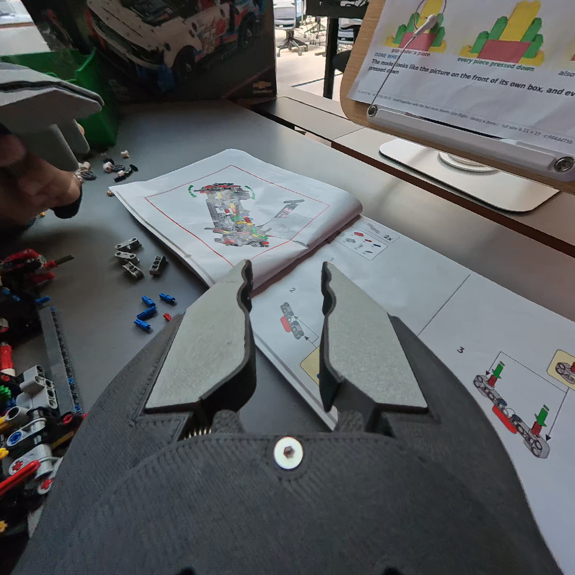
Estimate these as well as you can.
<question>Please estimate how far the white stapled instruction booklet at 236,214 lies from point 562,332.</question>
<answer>30.5 cm</answer>
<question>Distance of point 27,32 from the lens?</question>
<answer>51.1 cm</answer>
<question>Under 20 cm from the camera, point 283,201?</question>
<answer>no</answer>
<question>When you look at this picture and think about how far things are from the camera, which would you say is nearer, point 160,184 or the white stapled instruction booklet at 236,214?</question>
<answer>the white stapled instruction booklet at 236,214</answer>
